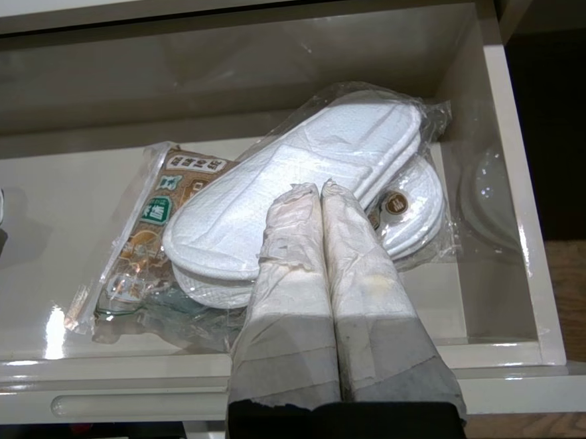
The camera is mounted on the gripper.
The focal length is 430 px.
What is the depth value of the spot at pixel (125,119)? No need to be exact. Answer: 0.49 meters
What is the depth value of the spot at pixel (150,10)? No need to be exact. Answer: 0.34 meters
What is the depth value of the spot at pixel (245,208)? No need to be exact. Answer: 0.33 meters
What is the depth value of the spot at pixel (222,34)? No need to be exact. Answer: 0.36 meters
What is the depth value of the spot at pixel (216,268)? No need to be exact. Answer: 0.31 meters
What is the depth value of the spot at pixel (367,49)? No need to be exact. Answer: 0.38 meters
